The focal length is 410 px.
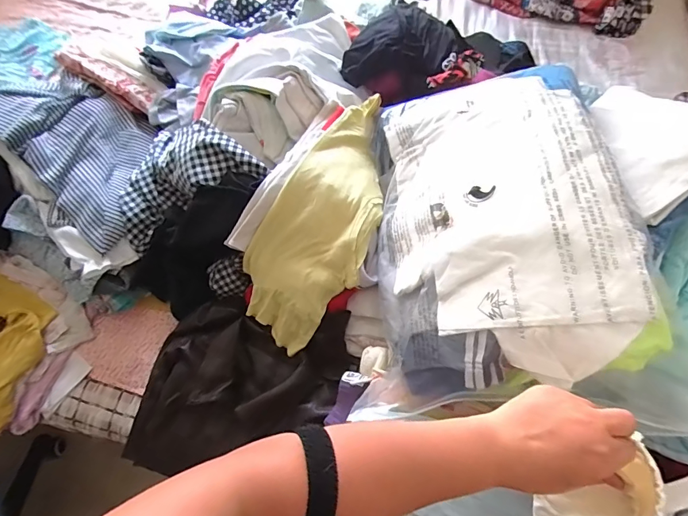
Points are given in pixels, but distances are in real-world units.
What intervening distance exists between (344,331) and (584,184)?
1.497 ft

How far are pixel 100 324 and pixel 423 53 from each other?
32.59 inches

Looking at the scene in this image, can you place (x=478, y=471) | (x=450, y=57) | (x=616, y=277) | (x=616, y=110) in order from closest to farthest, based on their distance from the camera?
1. (x=478, y=471)
2. (x=616, y=277)
3. (x=616, y=110)
4. (x=450, y=57)

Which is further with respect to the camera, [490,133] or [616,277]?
[490,133]

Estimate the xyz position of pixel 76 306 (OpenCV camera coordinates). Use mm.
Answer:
(-525, 95, 801)

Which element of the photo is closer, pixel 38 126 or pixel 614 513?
pixel 614 513

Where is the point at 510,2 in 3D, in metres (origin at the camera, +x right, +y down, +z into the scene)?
(0.489, -0.751, 1.195)

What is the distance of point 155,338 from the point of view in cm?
80.7

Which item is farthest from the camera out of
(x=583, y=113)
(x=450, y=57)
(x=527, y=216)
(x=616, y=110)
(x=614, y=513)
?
(x=450, y=57)

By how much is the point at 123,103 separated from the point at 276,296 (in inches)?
22.13

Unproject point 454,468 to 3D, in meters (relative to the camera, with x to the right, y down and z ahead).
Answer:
(0.081, 0.155, 0.300)

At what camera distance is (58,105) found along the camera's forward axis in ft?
2.738

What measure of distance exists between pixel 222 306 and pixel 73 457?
0.797 metres

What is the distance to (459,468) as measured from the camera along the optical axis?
0.985 feet

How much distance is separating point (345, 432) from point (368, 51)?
72.8 centimetres

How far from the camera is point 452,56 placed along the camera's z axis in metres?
0.778

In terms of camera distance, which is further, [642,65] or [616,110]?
[642,65]

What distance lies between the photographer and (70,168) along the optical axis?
2.623 ft

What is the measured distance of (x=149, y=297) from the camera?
32.74 inches

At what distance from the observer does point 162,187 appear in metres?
0.792

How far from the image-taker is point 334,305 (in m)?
0.730

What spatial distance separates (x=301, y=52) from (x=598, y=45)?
0.864 metres

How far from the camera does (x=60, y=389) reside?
77.7 centimetres
